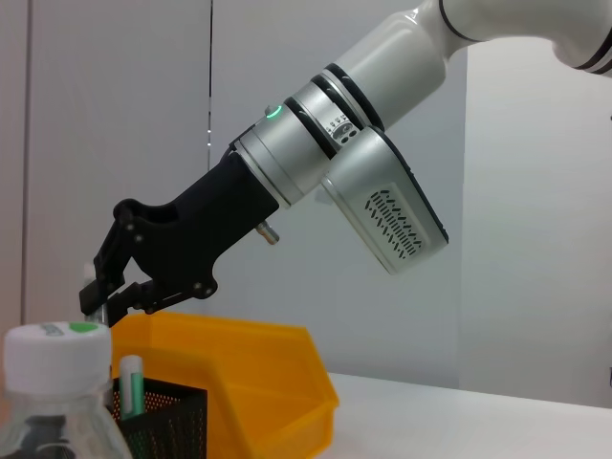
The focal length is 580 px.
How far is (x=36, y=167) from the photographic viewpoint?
0.571m

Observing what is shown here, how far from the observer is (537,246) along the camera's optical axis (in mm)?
2429

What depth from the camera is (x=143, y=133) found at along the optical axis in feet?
2.448

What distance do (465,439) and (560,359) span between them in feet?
6.652

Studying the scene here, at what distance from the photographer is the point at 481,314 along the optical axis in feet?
8.222

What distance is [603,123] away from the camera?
236.0cm

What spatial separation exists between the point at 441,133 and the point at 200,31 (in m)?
0.389

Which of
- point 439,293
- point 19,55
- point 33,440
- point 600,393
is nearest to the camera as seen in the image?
point 33,440

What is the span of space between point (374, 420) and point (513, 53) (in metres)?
2.253

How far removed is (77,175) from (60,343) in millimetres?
490

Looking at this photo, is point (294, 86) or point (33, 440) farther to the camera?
point (294, 86)

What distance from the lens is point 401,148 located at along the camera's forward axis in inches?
33.38

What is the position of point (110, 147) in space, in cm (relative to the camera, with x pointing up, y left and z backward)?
(9.8, 22.0, -68.1)

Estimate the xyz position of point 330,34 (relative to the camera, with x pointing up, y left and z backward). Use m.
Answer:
(0.294, -0.046, -0.873)

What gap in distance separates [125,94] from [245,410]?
15.95 inches

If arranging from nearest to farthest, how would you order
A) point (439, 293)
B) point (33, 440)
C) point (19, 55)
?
point (33, 440), point (19, 55), point (439, 293)

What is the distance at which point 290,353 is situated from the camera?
1.700ft

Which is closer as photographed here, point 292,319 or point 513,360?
point 292,319

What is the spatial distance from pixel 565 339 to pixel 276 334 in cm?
217.9

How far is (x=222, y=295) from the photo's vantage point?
3.046 feet

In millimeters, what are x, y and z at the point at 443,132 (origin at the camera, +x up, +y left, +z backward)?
(142, -205, -834)

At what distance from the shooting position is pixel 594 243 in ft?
7.715
